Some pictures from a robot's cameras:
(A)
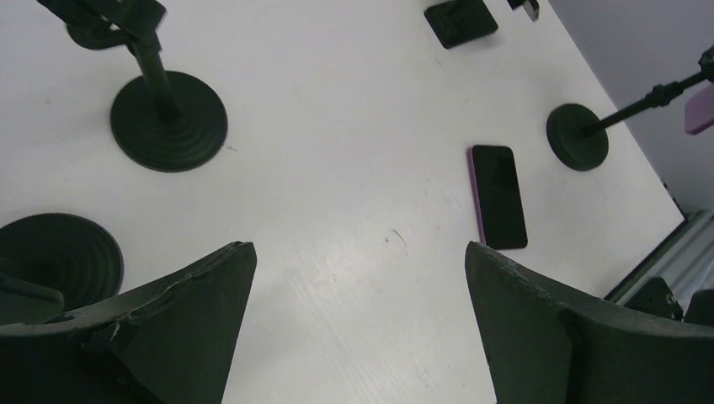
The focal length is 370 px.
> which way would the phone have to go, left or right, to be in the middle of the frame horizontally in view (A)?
left
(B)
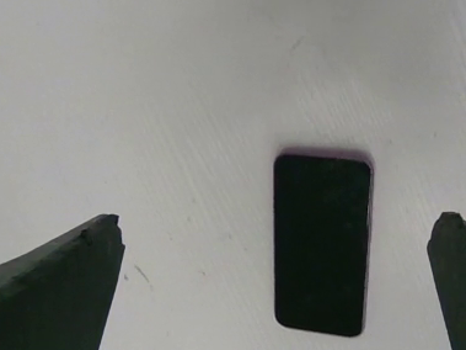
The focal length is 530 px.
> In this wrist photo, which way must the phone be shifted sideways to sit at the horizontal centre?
left
